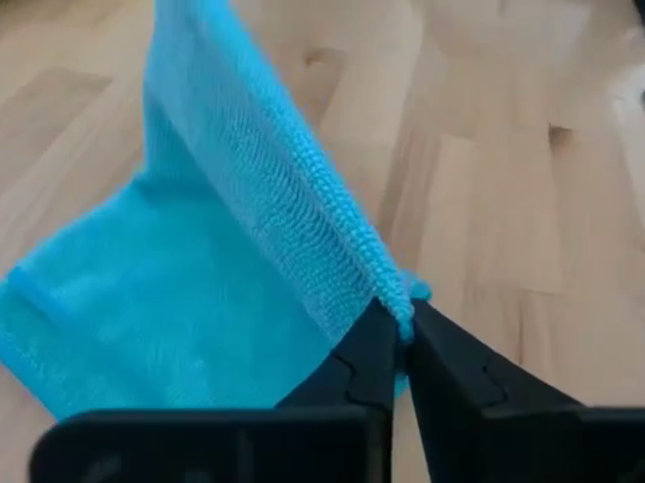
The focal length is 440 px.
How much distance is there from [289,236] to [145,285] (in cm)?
8.8

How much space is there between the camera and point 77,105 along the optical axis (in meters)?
0.269

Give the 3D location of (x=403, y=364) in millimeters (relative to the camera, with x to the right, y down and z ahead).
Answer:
(18, 27, 95)

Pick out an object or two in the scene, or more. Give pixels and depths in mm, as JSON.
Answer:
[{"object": "blue towel", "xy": [391, 294], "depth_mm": 99}]

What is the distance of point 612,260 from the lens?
204mm

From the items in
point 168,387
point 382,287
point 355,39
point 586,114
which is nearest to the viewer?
point 382,287

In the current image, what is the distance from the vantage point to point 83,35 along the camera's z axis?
313mm

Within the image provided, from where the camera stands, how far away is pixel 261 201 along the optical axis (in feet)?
0.465

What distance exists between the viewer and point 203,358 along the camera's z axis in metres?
0.172

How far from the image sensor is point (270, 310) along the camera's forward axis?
0.184 m

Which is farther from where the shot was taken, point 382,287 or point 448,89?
point 448,89

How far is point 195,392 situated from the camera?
16.6 cm

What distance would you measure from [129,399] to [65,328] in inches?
1.59

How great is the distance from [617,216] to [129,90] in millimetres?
293

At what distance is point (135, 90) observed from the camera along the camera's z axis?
0.277 m

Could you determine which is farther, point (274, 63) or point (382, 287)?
point (274, 63)

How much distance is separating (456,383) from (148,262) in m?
0.164

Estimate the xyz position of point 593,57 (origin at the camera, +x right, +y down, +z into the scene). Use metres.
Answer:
(0.210, -0.143, 0.318)
